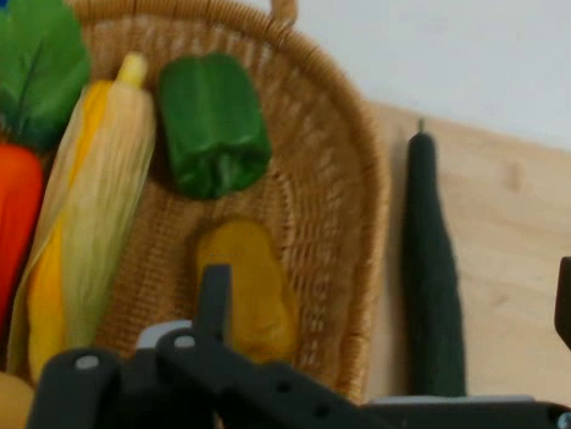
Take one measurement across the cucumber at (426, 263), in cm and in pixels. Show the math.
Physical span ≈ 3.1 cm
Endpoints: (403, 265), (454, 262)
Span in pixels = sqrt((454 - 403)^2 + (265 - 262)^2) = 51 px
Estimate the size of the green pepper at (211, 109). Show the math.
Physical span ≈ 8.8 cm
Endpoints: (203, 56), (226, 193)
Span in pixels = sqrt((226 - 203)^2 + (193 - 56)^2) = 139 px
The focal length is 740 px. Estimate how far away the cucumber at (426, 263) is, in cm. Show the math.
Depth = focal length * physical span / span in pixels = 740 * 3.1 / 51 = 45.0 cm
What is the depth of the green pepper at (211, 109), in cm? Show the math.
Depth = focal length * physical span / span in pixels = 740 * 8.8 / 139 = 46.8 cm
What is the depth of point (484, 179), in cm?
53.0
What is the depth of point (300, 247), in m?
0.474
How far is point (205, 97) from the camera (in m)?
0.447
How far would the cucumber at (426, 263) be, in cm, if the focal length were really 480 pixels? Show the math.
Depth = focal length * physical span / span in pixels = 480 * 3.1 / 51 = 29.2 cm
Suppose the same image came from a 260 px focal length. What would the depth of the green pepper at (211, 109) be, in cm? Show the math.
Depth = focal length * physical span / span in pixels = 260 * 8.8 / 139 = 16.5 cm
